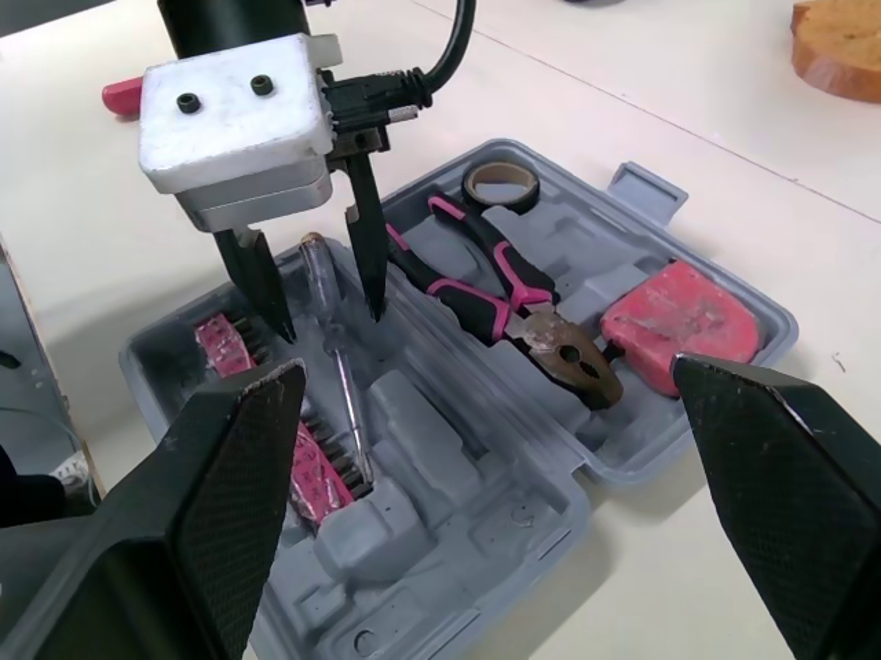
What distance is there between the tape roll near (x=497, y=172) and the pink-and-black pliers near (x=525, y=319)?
11.4 centimetres
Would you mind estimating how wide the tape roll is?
4.3 centimetres
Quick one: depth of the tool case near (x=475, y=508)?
20.3 centimetres
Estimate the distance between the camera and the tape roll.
31.8 centimetres
